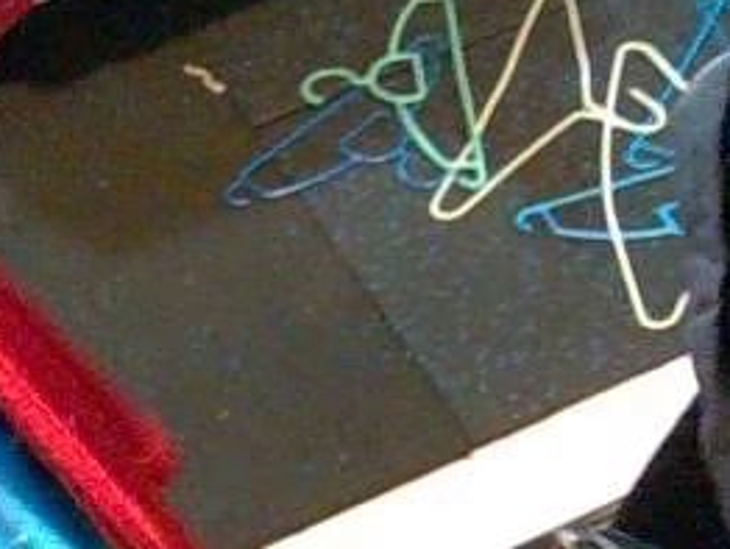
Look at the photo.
**Find the distance between the point at (x=536, y=215) and the camera. Reply in plain English.**
47.8 inches.

**What's the camera's distance to the point at (x=536, y=419)? Reply in plain English.**
About 42.2 inches.

**The point at (x=536, y=419) and the point at (x=536, y=215): distance? Reply in plain English.**
Best guess: 9.4 inches.

**i need the depth for the point at (x=519, y=402)
Reply in plain English.**
It's roughly 42.6 inches from the lens.

**Given the point at (x=508, y=324) and the point at (x=430, y=34), return the one closer to the camera. Reply in plain English.**
Pretty sure it's the point at (x=508, y=324).

**I need to know if the point at (x=488, y=433) is closer than 70 inches to the camera.**
yes

